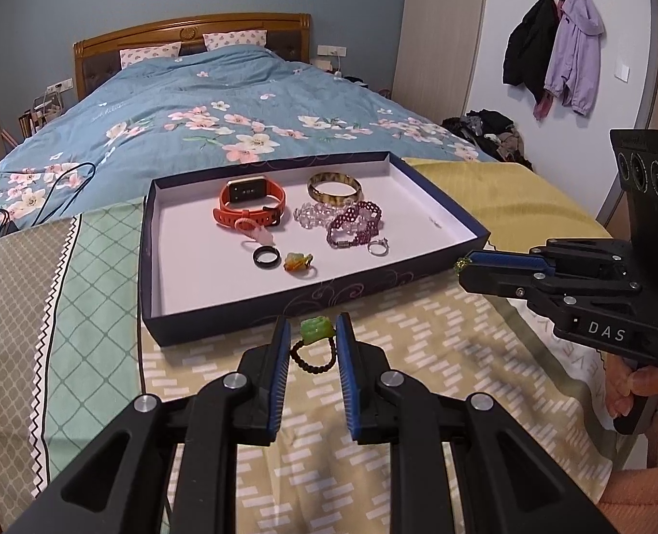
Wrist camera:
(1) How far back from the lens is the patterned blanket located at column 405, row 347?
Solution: 7.8in.
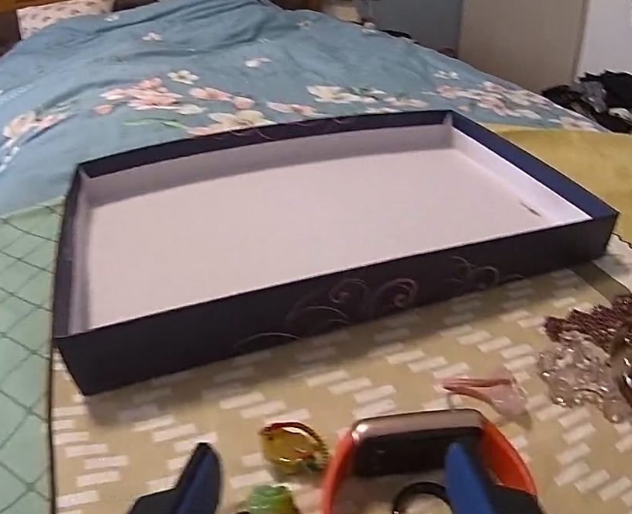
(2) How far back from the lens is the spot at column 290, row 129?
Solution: 13.6in.
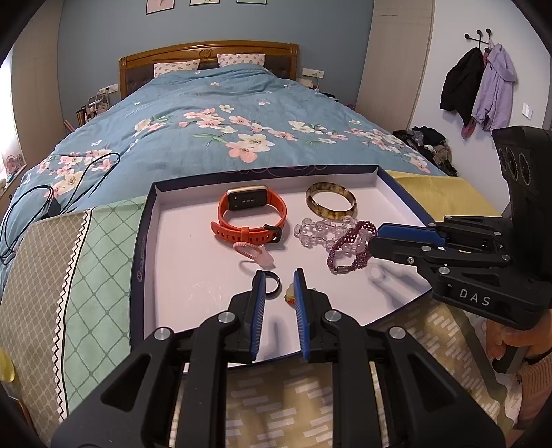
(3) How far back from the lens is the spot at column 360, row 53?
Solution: 69.1in.
